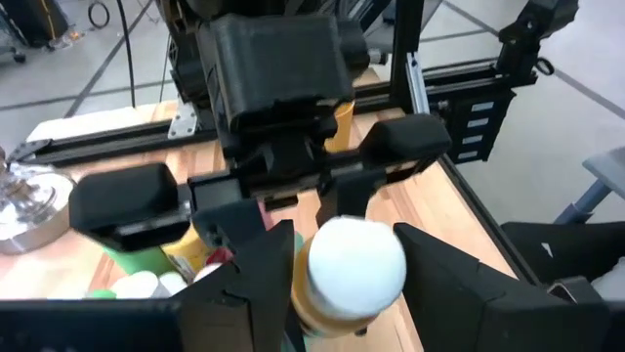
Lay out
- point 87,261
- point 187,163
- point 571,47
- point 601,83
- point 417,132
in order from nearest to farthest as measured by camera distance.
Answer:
point 417,132 < point 87,261 < point 187,163 < point 601,83 < point 571,47

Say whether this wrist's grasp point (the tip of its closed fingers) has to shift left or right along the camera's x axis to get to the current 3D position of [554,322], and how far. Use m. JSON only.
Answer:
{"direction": "right", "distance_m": 0.023}

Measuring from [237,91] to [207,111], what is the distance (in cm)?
50.5

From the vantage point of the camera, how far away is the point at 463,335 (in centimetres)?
6.5

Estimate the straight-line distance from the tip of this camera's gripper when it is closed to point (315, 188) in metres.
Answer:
0.07

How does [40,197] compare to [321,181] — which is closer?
[321,181]

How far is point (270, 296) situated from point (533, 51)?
71.1 centimetres

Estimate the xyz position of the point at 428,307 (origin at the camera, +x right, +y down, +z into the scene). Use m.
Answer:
(0.029, 0.033, 0.080)

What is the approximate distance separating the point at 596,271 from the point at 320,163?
27.57 inches

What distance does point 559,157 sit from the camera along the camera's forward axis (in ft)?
5.25

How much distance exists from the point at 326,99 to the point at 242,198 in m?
0.06

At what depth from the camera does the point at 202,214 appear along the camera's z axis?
0.14 m

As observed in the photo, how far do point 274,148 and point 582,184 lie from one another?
1830 millimetres

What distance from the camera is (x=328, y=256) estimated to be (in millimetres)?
83

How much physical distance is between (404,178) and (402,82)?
411 mm

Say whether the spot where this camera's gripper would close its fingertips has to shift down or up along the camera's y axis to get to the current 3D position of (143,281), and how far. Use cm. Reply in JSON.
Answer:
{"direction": "down", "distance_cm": 4.9}

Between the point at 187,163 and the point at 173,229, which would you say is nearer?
the point at 173,229

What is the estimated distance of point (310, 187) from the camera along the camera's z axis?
0.18m

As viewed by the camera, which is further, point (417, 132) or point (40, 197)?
point (40, 197)

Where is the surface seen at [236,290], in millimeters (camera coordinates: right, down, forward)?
(-15, 22, 62)

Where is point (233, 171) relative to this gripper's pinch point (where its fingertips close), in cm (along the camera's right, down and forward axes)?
(-4.9, -2.3, 4.3)

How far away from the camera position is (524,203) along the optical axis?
4.655 ft

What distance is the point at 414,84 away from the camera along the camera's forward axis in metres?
0.55

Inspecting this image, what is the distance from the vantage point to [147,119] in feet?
2.17

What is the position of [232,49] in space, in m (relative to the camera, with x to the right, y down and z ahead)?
(-0.028, -0.044, 0.107)

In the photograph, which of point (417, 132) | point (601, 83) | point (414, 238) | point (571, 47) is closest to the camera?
point (414, 238)

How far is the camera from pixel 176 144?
58.6 centimetres
